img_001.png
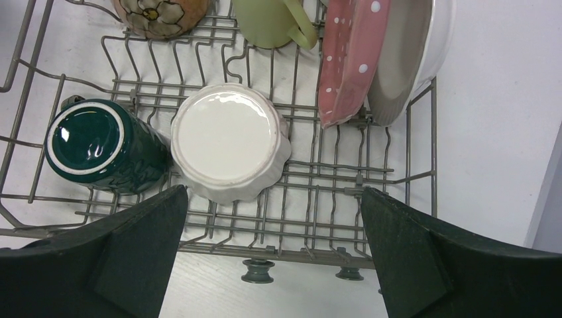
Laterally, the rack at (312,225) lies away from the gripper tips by 42 millimeters to the right.
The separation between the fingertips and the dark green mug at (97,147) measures 197 millimeters.
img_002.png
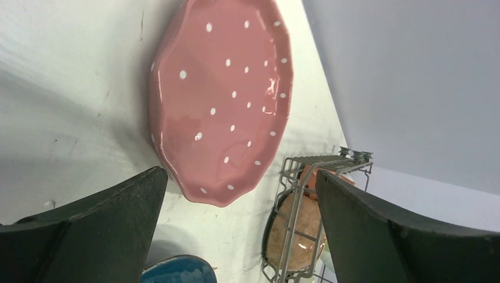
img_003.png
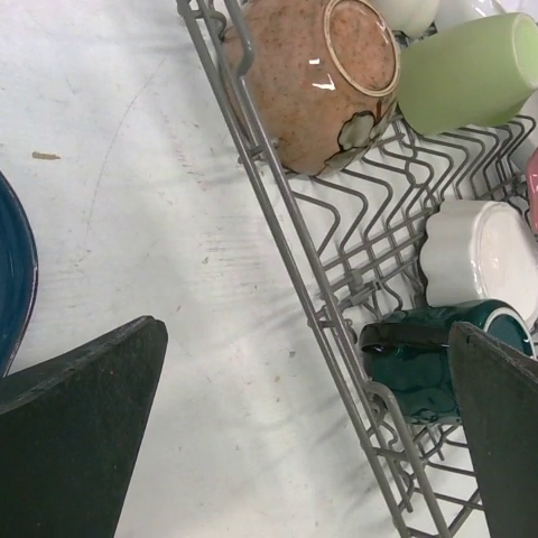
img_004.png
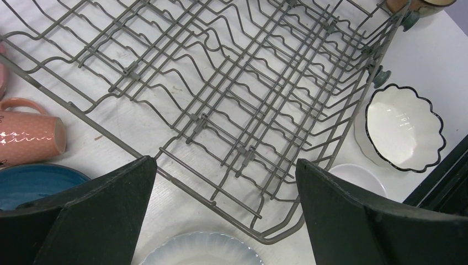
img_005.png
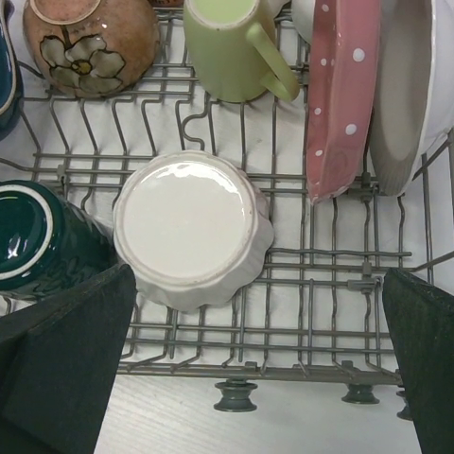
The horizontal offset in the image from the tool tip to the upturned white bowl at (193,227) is 54 millimeters to the left.
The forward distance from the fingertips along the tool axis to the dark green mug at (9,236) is 95 millimeters.
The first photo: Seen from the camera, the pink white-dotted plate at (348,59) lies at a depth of 203 millimeters.
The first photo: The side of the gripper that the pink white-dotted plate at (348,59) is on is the right.
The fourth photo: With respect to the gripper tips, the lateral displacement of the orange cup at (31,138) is 220 millimeters to the left.
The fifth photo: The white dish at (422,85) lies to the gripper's right.
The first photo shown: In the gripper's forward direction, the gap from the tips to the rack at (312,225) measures 74 millimeters.
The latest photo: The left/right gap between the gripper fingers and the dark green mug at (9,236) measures 175 millimeters to the left.
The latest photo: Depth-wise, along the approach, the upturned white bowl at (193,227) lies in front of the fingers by 128 millimeters.
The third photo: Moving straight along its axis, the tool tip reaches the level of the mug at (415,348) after 86 millimeters.
